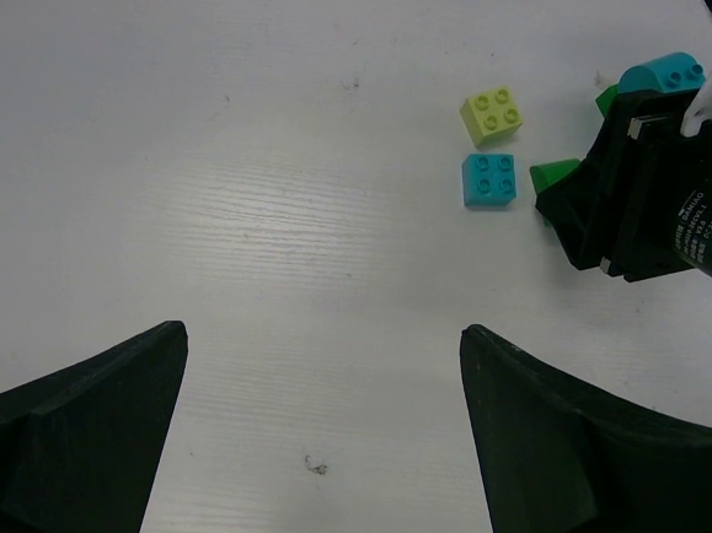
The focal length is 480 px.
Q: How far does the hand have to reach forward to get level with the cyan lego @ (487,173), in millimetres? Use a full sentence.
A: The fingertips would draw even with the cyan lego @ (487,173) after a forward move of 184 millimetres.
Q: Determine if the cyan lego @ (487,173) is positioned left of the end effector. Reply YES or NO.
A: NO
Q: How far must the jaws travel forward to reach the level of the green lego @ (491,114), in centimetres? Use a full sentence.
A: The along-axis distance from the fingertips to the green lego @ (491,114) works out to 22.0 centimetres.
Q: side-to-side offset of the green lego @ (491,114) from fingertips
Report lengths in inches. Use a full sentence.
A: The TCP must translate sideways to align with the green lego @ (491,114), by 4.4 inches to the right.
